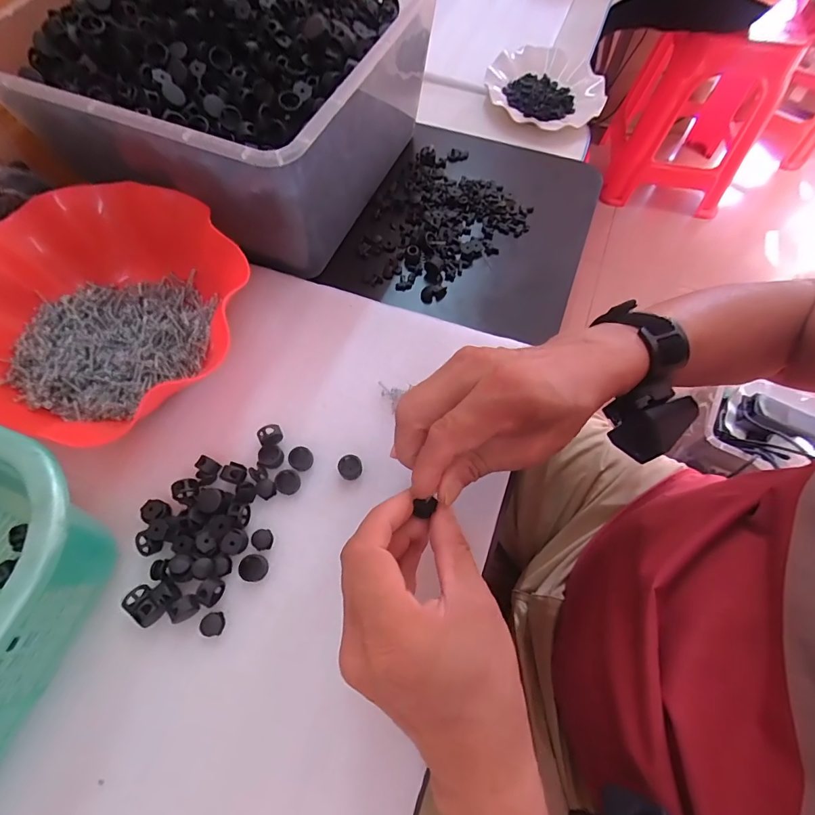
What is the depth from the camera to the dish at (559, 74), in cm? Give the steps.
Edges: (486, 87), (604, 87)
Actual size across the line of sight: about 18.6 cm
Size in pixels = 604 - 486 = 118 px
Focal length: about 420 px
Depth = focal length * actual size / size in pixels = 420 * 18.6 / 118 = 66.2 cm
